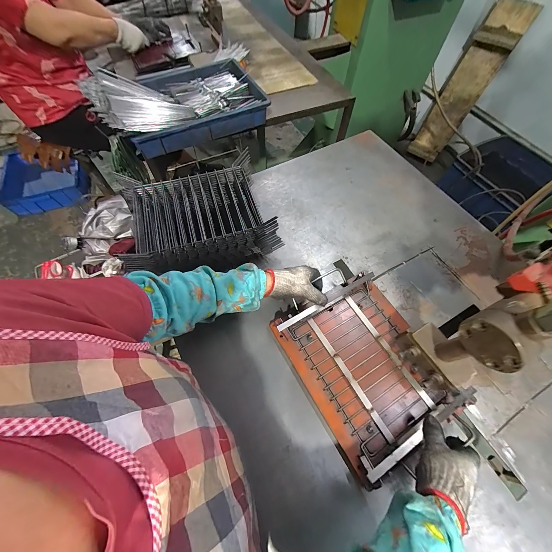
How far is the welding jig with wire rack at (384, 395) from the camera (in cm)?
46.5
